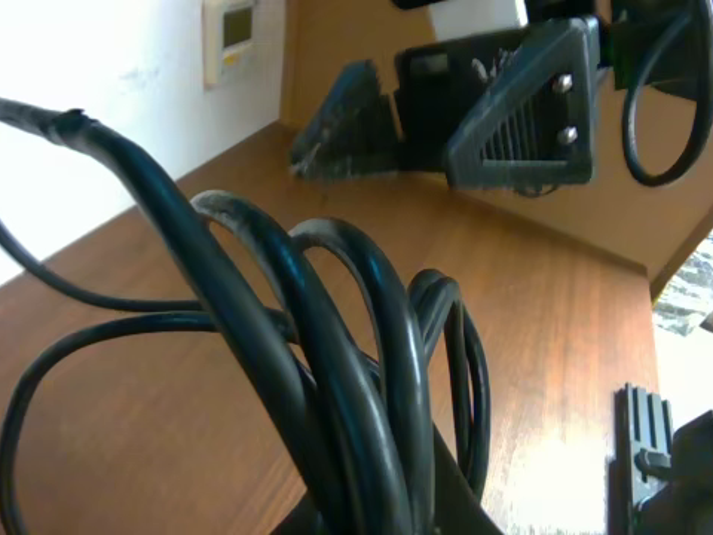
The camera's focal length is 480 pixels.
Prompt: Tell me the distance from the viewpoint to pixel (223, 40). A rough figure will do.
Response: About 30 inches

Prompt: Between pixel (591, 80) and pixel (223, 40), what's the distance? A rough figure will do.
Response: About 28 inches

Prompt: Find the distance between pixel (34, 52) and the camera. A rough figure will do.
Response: About 21 inches

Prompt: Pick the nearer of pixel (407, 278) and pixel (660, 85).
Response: Pixel (660, 85)

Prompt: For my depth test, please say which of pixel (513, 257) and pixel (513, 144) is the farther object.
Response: Pixel (513, 257)

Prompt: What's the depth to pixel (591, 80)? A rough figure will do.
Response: About 7 inches

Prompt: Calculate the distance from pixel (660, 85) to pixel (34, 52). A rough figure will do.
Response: About 23 inches

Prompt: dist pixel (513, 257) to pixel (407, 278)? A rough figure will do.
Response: About 9 inches

